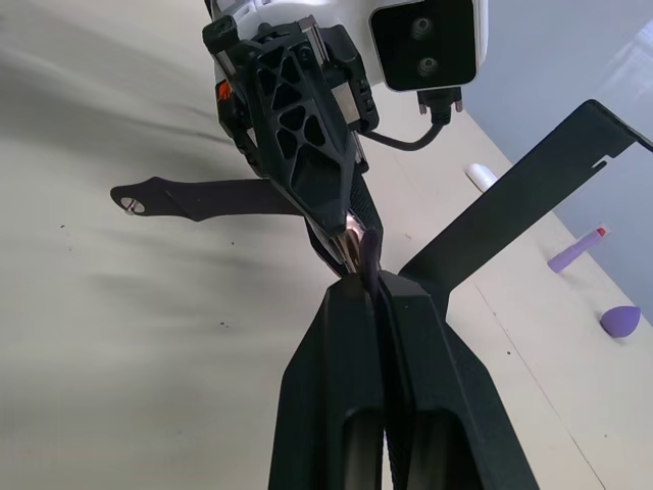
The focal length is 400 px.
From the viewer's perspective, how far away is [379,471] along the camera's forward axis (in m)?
0.061

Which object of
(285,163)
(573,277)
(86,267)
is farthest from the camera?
(573,277)

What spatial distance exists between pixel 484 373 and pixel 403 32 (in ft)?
0.469

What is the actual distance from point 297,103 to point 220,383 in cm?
12.5

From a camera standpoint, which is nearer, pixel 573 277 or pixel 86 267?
pixel 86 267

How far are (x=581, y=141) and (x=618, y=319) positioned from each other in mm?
362

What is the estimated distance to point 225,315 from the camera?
0.657 ft

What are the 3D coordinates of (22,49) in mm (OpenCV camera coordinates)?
(-196, -126, 251)

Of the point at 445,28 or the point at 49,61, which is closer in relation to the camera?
the point at 445,28

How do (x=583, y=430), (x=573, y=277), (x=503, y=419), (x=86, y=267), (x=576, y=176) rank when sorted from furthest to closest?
(x=573, y=277) → (x=583, y=430) → (x=576, y=176) → (x=86, y=267) → (x=503, y=419)

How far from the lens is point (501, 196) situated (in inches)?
9.39

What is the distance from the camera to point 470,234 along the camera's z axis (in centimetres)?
26.2

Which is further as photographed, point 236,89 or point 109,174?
point 109,174

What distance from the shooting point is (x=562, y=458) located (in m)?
0.272

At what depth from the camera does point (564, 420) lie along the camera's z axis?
30.3 centimetres

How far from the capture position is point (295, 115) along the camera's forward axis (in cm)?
12.0

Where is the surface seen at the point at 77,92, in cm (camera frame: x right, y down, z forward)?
(-16.1, -9.8, 25.0)

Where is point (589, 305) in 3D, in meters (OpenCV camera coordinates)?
(0.332, 0.077, 0.498)

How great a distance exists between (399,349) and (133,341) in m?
0.142

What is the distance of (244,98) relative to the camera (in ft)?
0.453

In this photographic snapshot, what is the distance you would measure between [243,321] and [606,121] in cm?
20.9

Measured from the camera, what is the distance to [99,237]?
0.191 m

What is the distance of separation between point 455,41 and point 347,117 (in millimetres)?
52
